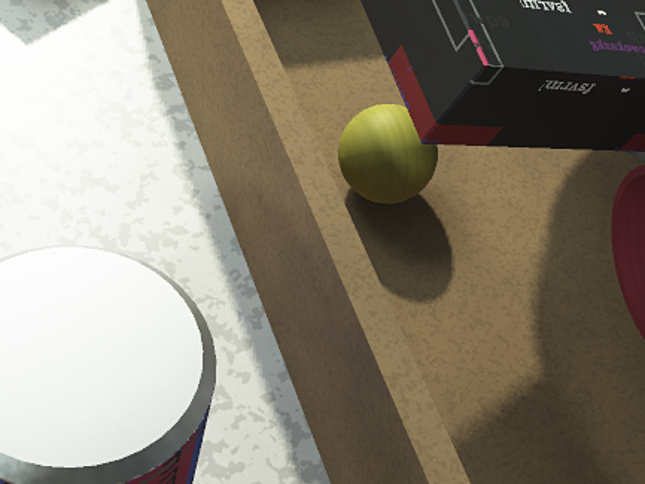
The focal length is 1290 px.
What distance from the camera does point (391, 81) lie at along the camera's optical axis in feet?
1.87

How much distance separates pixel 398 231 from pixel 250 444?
0.376 feet

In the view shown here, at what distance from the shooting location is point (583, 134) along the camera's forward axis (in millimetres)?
443

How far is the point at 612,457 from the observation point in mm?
469

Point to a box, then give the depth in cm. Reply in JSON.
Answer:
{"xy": [580, 24], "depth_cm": 42.3}

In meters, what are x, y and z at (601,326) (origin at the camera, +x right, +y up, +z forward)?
(0.110, -0.033, 0.506)

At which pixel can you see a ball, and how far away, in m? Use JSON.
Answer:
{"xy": [386, 155], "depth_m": 0.495}

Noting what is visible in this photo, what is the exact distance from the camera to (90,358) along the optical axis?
1.082ft

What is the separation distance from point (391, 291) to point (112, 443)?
19.9 centimetres

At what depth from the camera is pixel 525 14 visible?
411 mm

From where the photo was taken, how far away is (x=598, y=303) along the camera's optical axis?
1.684 ft

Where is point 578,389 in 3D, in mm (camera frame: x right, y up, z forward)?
(96, -56, 485)

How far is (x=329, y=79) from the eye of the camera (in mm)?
564

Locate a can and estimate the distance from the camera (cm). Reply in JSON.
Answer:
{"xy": [64, 410], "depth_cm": 32.0}

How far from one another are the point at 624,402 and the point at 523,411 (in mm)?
42

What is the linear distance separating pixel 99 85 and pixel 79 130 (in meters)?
0.03

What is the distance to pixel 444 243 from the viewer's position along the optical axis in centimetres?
51.8
